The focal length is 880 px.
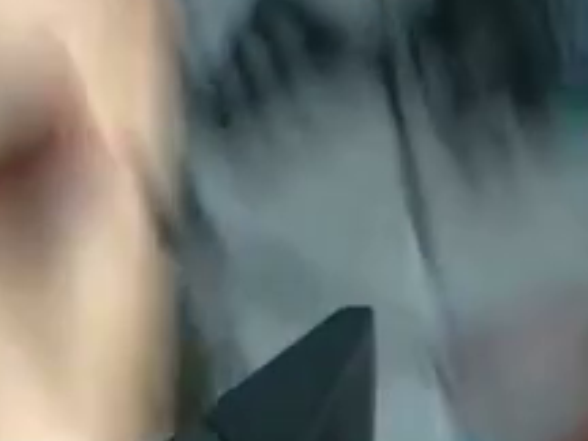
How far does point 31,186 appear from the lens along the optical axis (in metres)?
0.535

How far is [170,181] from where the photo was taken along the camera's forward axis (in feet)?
2.050

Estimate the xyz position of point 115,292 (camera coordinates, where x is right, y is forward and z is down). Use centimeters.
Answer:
(-10.1, 54.1, 4.2)

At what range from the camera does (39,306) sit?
0.499 m

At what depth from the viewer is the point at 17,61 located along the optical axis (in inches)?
22.90

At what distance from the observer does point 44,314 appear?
49.8 centimetres

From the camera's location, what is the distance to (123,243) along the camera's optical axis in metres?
0.566

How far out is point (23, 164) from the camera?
536 millimetres

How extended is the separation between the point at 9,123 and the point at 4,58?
50 millimetres

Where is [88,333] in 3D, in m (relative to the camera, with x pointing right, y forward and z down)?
(-0.110, 0.512, 0.062)

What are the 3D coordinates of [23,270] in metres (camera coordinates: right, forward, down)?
(-0.142, 0.503, 0.027)

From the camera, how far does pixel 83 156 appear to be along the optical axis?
1.904 ft

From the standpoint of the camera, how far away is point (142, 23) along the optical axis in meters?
0.700
